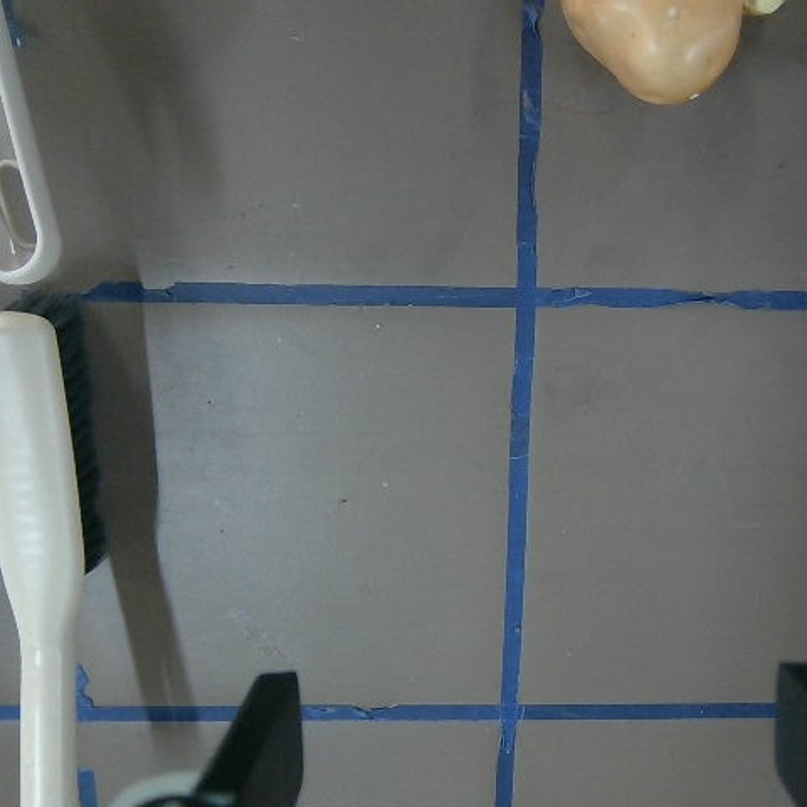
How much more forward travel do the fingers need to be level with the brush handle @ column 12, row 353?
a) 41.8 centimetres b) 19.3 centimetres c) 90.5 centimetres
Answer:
b
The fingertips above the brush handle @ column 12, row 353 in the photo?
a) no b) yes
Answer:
a
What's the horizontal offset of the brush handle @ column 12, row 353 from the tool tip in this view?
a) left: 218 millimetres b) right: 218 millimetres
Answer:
a
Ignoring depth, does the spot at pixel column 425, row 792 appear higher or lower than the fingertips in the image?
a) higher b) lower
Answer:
b
